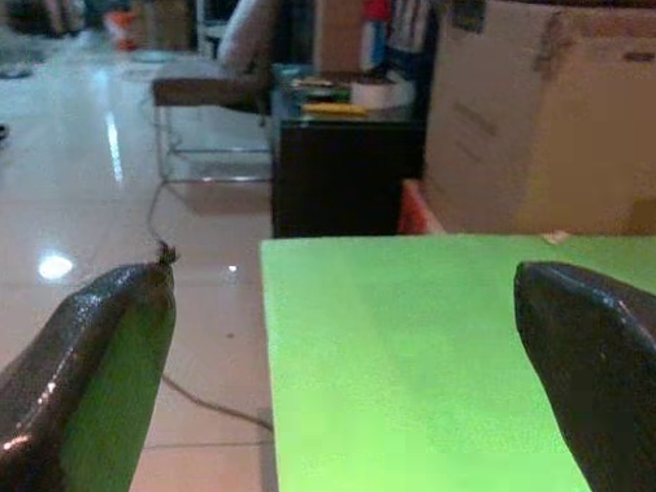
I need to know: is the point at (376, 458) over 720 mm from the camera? nope
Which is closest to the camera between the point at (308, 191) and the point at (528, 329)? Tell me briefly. The point at (528, 329) is closest.
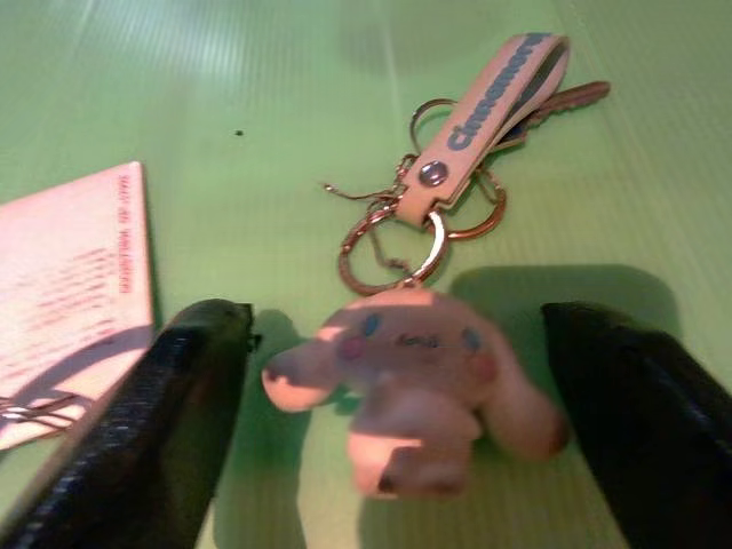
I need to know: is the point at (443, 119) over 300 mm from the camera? nope
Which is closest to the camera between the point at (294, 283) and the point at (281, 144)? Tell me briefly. The point at (294, 283) is closest.
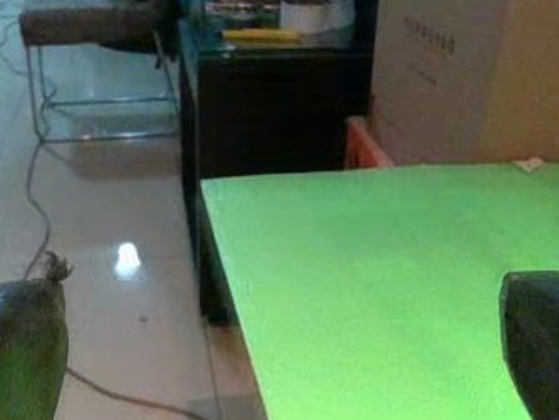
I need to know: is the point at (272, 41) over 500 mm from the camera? yep
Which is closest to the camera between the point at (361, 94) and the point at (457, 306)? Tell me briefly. The point at (457, 306) is closest.
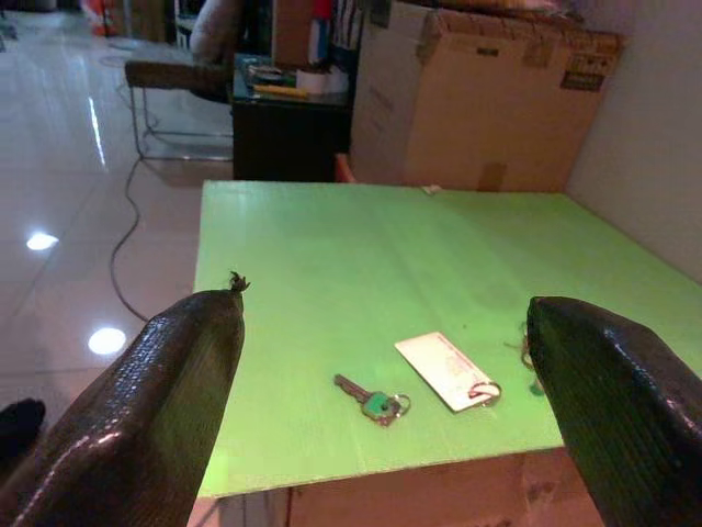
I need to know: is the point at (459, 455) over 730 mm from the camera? nope
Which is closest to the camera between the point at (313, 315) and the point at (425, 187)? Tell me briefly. The point at (313, 315) is closest.
